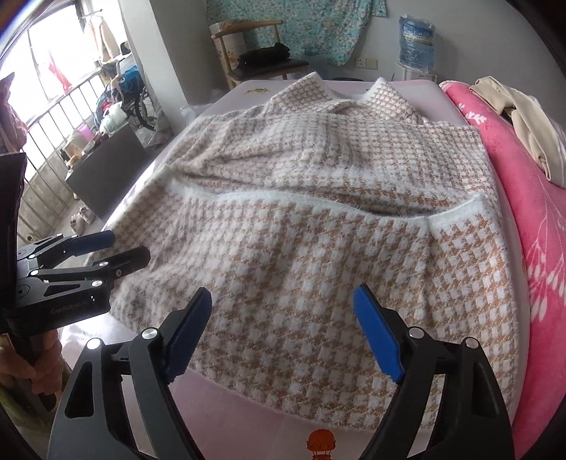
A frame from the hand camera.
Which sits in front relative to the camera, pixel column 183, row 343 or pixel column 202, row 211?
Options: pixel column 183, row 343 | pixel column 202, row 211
pixel column 183, row 343
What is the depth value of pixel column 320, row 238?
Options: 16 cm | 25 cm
16 cm
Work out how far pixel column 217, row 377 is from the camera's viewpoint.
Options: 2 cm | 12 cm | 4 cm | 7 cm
12 cm
